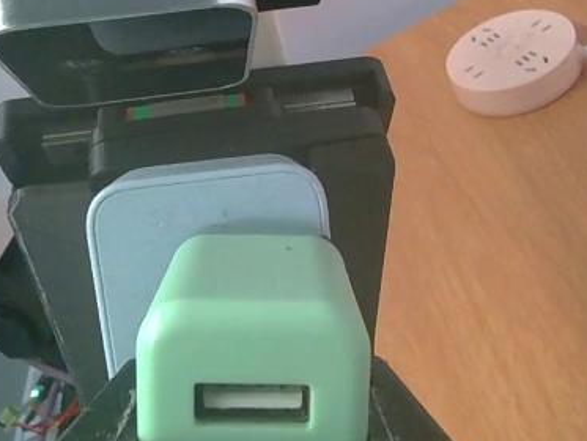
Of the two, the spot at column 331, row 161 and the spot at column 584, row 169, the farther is the spot at column 584, row 169.
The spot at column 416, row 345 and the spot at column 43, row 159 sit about 30.9 cm from each other.
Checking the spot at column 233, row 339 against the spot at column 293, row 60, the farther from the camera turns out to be the spot at column 293, row 60.
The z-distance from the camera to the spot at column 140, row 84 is 10.9 cm.
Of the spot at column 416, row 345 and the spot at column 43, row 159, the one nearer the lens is the spot at column 43, row 159.
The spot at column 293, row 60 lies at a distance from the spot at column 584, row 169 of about 37.3 cm.
